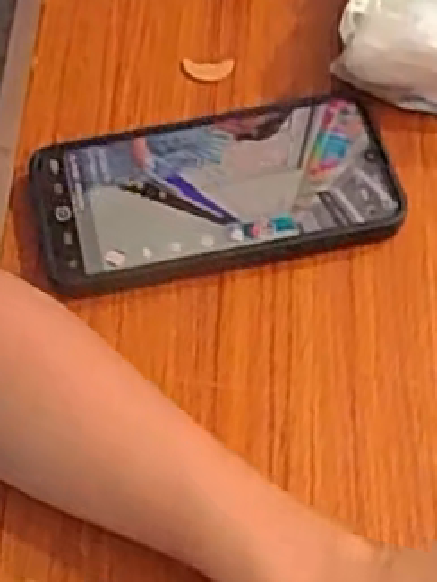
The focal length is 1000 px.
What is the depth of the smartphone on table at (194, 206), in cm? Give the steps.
Endpoints: (32, 227), (389, 161)
Physical size ≈ 16.6 cm
Apparent size = √((389 − 32)² + (227 − 161)²) = 363 px
Distance from the camera = focal length × physical size / apparent size = 1000 × 16.6 / 363 = 45.7 cm
